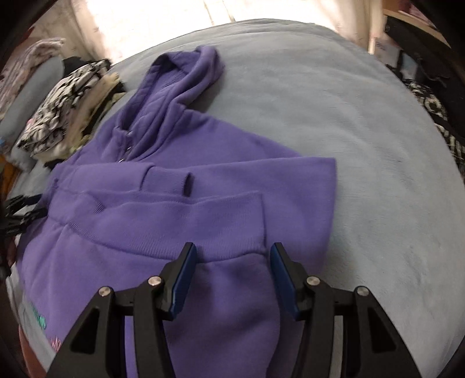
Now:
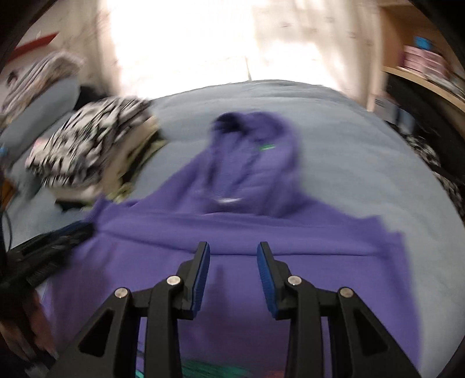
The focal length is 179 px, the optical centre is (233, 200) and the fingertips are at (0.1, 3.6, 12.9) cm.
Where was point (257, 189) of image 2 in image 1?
[146, 118]
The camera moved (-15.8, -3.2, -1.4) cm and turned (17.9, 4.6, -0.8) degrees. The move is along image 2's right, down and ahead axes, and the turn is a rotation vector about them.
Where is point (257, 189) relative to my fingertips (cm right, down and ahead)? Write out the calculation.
In image 1: (146, 118)
Lens distortion: too large to triangulate
Depth ≈ 22.3 cm
Right of the camera = (x - centre x) * depth / focal length = (257 - 233) * 22.3 / 179 = 3.0 cm
Down from the camera = (y - centre y) * depth / focal length = (189 - 200) * 22.3 / 179 = -1.4 cm
Offset = (right, down, depth) - fingertips = (3.0, -1.4, 22.3) - (0.1, 3.6, 12.9) = (2.9, -5.0, 9.4) cm
If I closed now, would that point be between the fingertips? no
